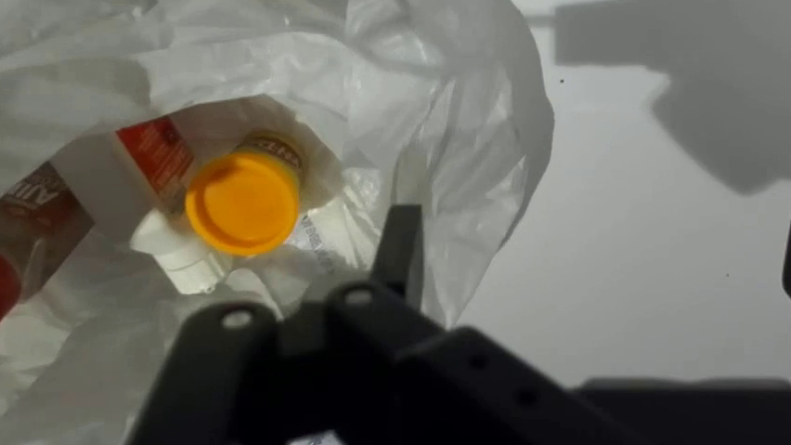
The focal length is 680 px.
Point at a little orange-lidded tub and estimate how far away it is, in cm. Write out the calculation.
Position in the image: (244, 199)
Edges: (200, 234), (304, 160)
Span in pixels = √((304 - 200)² + (234 - 160)²) = 128 px
Real span ≈ 5.9 cm
Distance = focal length · real span / span in pixels = 680 · 5.9 / 128 = 31.3 cm
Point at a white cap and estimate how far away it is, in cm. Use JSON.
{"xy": [188, 257], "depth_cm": 33.6}
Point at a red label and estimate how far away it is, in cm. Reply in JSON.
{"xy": [159, 153], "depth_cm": 32.4}
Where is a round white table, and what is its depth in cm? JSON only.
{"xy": [643, 243], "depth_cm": 42.0}
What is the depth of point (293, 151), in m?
0.339
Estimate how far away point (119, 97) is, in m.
0.238
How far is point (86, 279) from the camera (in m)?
0.343
